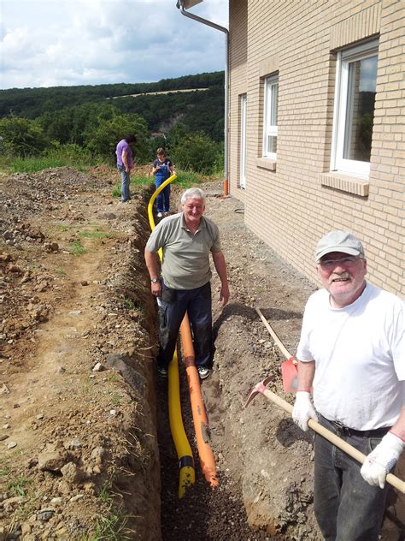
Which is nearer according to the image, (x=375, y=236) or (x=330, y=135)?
(x=375, y=236)

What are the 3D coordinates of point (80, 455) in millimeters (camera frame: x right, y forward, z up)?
(-833, 3057, -1265)

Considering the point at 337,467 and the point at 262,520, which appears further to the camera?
the point at 262,520

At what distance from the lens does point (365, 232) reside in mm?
4648

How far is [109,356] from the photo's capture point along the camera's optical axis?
4414 mm

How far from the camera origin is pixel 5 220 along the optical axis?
8.89 meters

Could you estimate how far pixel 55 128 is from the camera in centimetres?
4384

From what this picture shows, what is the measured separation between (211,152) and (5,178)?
23.1m

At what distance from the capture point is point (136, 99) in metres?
61.1

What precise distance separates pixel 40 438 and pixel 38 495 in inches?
20.2

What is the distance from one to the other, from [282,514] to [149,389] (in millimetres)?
1885

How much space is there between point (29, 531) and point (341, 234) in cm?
230

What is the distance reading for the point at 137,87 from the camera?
71312 millimetres

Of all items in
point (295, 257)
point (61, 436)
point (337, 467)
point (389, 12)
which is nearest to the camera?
point (337, 467)

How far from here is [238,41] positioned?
1220 cm

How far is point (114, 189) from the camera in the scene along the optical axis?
48.3 feet

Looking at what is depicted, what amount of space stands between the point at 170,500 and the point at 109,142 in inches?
1430

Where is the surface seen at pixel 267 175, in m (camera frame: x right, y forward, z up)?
(1.14, 7.91, 1.69)

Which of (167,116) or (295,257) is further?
(167,116)

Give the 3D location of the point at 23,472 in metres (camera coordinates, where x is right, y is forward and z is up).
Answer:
(-1.13, 2.83, -1.28)

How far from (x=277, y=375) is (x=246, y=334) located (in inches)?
35.0

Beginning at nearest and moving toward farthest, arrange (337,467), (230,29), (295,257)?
(337,467), (295,257), (230,29)

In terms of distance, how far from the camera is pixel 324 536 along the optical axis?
262 centimetres
